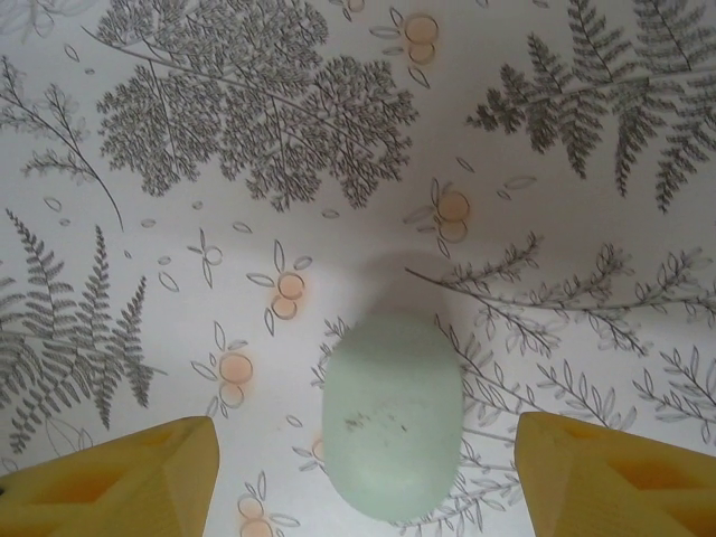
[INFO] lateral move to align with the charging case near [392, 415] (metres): right: 0.008
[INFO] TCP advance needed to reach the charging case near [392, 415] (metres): 0.024
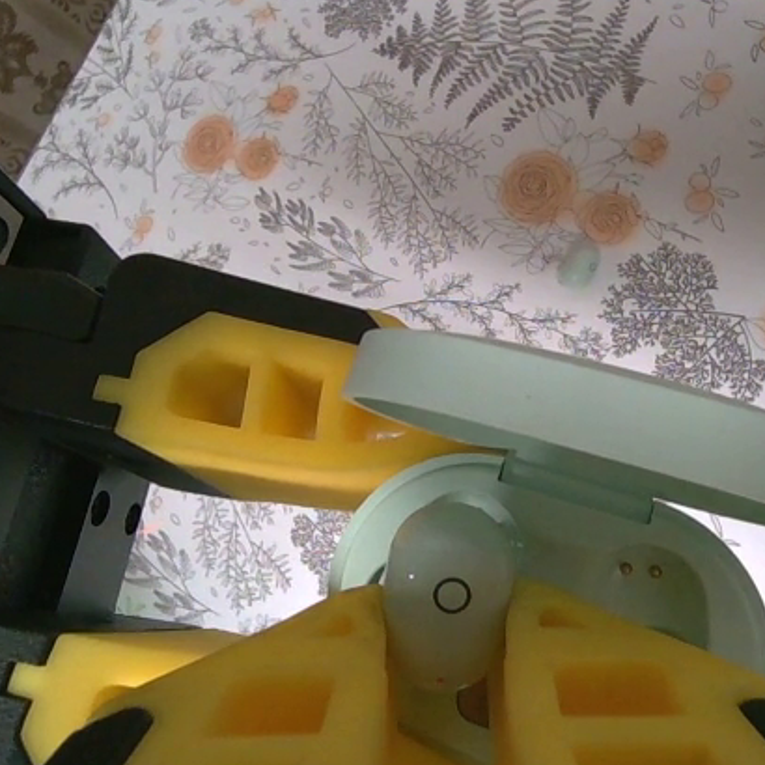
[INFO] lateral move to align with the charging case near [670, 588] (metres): right: 0.030
